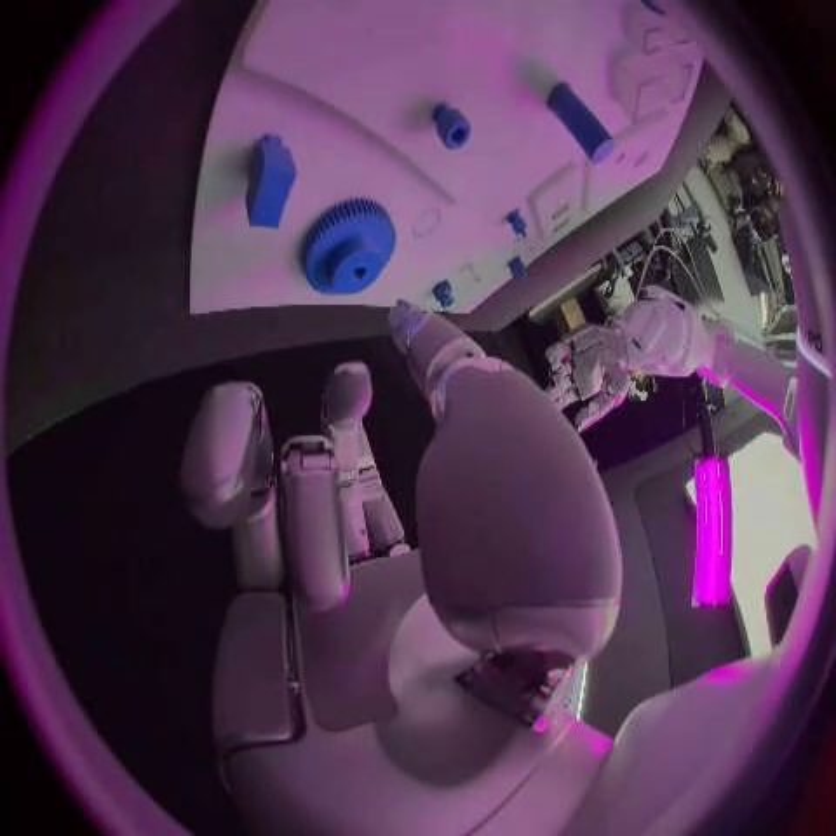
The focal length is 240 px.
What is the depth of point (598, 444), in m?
2.16
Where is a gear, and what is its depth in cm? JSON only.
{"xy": [349, 244], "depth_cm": 11.9}
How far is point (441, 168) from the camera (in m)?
0.11
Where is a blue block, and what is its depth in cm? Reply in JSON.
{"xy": [269, 182], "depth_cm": 5.6}
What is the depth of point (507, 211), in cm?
17.6
